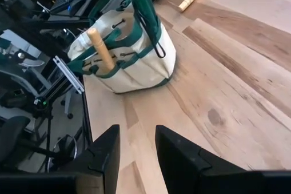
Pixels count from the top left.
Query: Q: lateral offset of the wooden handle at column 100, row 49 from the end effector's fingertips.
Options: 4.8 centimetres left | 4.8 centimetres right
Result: 4.8 centimetres left
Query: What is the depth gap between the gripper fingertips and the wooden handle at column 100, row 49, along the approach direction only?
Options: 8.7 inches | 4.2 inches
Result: 8.7 inches
